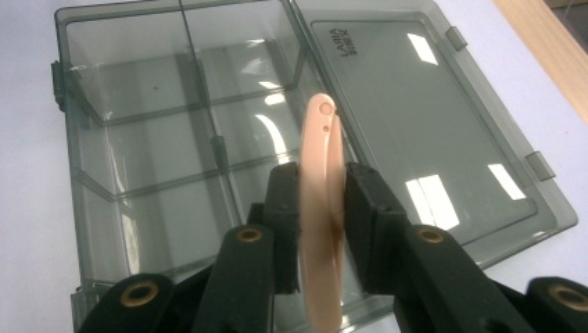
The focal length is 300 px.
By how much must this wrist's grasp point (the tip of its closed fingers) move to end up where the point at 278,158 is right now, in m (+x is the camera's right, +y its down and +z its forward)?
(-0.019, -0.011, 0.079)

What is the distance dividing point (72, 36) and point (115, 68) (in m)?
0.029

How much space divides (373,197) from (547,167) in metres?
0.209

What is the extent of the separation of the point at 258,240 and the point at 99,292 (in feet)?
0.355

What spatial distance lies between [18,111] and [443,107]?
0.922 feet

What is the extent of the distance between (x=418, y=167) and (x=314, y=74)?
0.094m

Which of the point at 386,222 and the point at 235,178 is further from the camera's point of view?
the point at 235,178

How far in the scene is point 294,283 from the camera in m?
0.074

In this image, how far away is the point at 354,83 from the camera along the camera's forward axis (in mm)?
222

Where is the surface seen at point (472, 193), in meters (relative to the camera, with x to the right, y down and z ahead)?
(0.121, 0.018, 0.203)

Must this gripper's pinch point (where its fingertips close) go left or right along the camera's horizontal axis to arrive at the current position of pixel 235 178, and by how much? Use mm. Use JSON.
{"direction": "left", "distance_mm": 44}

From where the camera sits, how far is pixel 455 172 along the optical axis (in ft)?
0.679

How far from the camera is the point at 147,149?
181mm

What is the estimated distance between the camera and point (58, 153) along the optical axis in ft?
0.568

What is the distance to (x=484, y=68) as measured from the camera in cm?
25.0

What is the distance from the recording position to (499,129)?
0.745ft

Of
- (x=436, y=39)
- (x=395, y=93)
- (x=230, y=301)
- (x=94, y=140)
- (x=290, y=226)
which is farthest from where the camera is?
(x=436, y=39)

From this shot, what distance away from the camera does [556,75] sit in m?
0.290

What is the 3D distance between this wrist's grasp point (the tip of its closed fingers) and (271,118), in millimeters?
99

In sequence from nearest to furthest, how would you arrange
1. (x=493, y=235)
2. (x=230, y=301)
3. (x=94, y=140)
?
(x=230, y=301)
(x=94, y=140)
(x=493, y=235)

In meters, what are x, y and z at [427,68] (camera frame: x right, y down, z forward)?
(0.107, -0.078, 0.239)

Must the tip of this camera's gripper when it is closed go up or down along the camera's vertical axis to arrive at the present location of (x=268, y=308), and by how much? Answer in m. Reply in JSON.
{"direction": "down", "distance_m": 0.016}

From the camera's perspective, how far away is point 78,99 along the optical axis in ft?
0.504

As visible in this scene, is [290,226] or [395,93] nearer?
[290,226]

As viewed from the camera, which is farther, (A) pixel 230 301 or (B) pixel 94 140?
(B) pixel 94 140

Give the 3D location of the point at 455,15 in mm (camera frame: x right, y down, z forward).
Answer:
(146, -135, 269)
